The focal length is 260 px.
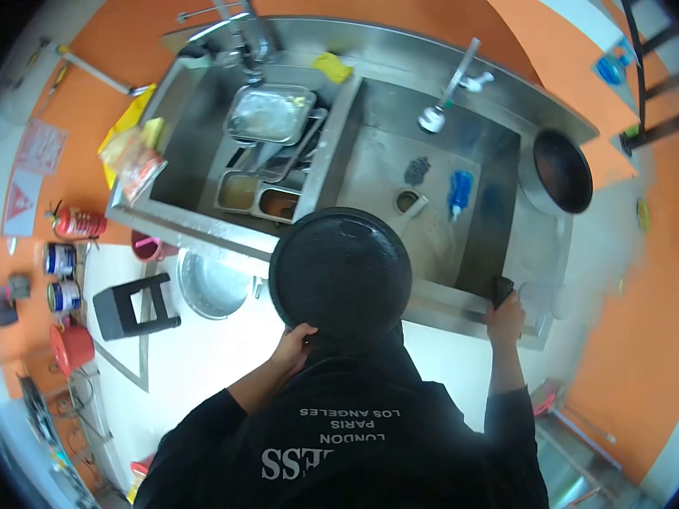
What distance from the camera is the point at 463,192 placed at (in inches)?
32.49

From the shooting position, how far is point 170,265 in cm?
141.6

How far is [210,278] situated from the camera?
52.22 inches

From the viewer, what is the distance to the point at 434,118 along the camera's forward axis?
0.462 metres

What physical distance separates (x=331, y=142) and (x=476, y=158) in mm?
569

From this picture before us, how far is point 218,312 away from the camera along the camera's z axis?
1.265 metres

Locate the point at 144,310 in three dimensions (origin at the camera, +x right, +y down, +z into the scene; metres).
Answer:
(-1.348, 0.375, 1.386)

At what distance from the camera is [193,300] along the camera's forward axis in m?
1.212

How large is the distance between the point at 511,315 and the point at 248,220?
83.2 centimetres

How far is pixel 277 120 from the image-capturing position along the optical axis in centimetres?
79.5

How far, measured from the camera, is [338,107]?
59.9 centimetres

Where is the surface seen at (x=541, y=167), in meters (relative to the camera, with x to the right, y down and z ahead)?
(0.534, -0.237, 0.509)

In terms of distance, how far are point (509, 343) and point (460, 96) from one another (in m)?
0.665

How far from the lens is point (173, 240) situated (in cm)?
59.6

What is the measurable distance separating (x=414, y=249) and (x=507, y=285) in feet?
1.420

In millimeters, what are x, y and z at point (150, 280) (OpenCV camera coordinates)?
(-1297, 173, 1430)

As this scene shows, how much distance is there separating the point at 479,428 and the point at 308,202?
0.634 meters
